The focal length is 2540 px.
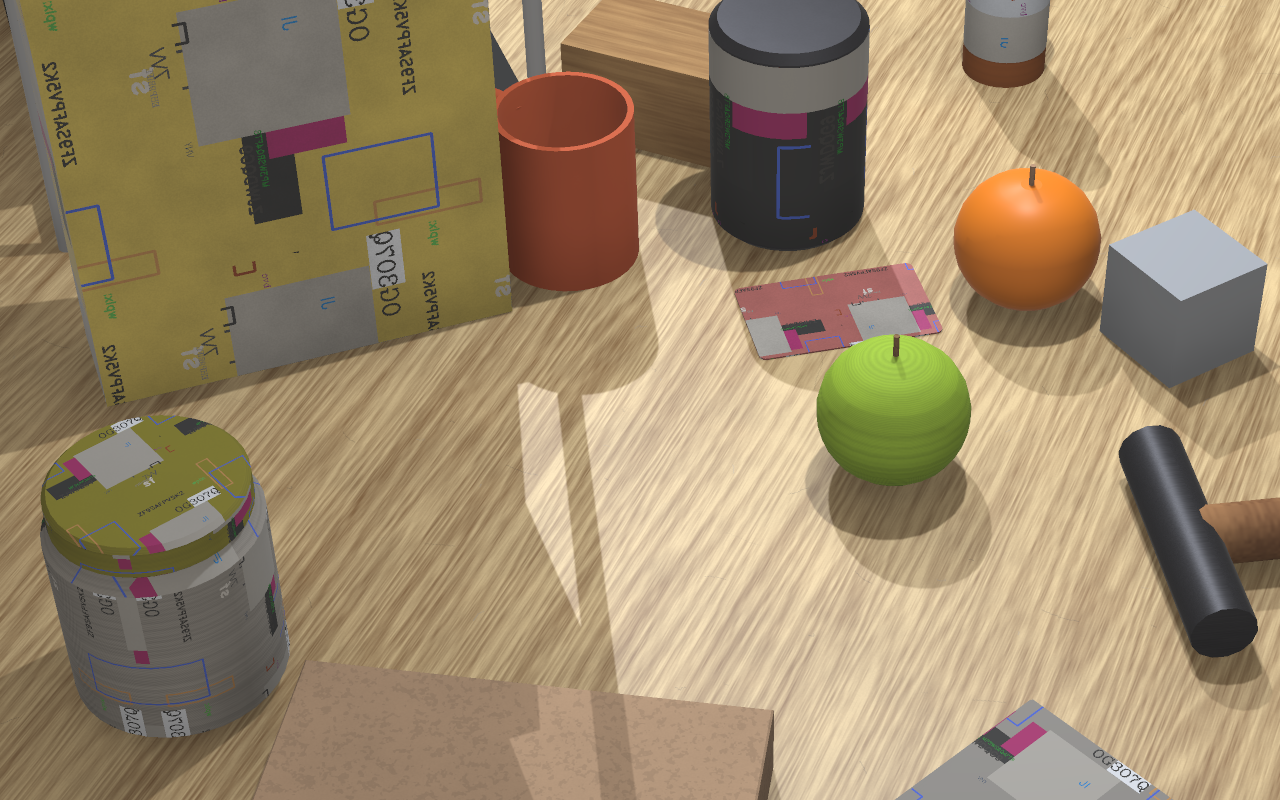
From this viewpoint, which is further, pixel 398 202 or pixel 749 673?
pixel 398 202

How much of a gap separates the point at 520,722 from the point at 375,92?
0.972 ft

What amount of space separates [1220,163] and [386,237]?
0.421 meters

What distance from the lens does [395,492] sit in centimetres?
108.6

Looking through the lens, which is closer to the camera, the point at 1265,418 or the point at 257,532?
the point at 257,532

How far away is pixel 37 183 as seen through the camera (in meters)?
1.272

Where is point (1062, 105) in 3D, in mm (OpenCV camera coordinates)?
(216, -150, 1298)

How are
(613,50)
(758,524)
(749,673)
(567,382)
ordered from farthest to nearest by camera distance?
(613,50)
(567,382)
(758,524)
(749,673)

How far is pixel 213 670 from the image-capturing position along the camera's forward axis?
958mm

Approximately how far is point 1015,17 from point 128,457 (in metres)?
0.549

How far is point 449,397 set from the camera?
1.134 meters

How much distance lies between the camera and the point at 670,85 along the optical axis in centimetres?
124.5

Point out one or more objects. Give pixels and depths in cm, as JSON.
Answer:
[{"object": "block", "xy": [1182, 297], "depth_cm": 109.5}, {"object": "jar", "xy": [164, 576], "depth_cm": 92.7}]

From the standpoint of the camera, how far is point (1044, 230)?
1.128 meters

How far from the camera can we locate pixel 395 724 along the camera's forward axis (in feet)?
3.082

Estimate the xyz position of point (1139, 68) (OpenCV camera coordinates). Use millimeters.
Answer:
(260, -172, 1323)

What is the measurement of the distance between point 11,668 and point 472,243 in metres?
0.283

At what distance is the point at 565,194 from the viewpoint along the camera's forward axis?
115.6cm
